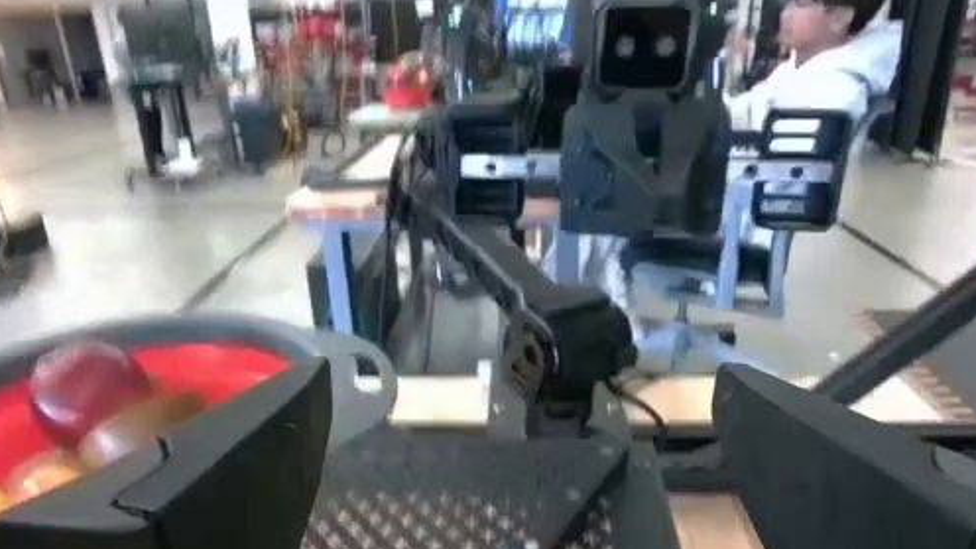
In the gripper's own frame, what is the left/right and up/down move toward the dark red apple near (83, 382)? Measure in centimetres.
Go 17.3cm left and 7.2cm down.

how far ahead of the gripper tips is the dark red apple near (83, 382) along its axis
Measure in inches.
5.5in ahead.

